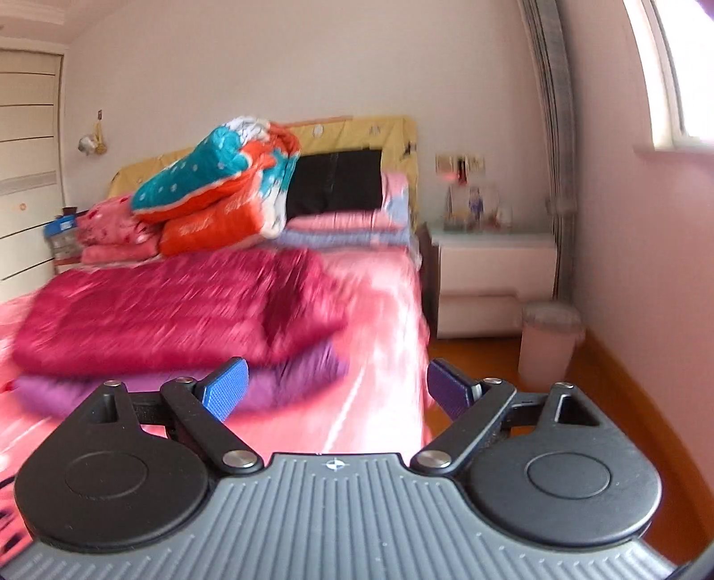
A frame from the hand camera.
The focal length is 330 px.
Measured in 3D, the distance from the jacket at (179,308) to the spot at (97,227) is 146.4 cm.
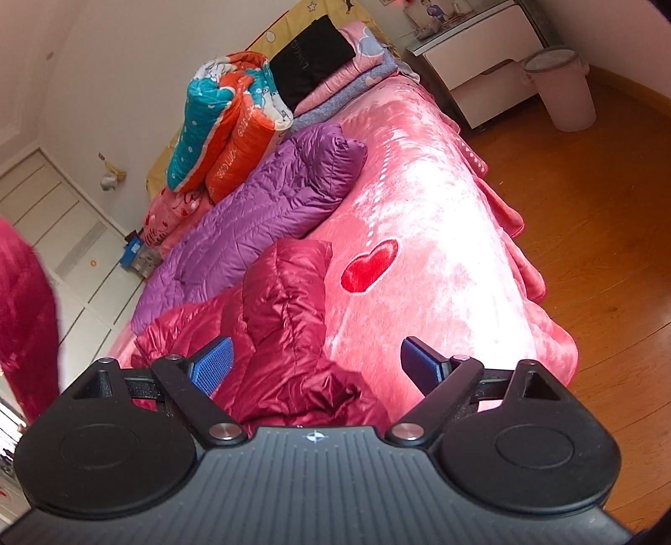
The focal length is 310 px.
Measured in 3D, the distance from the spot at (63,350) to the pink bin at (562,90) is 316.9 cm.
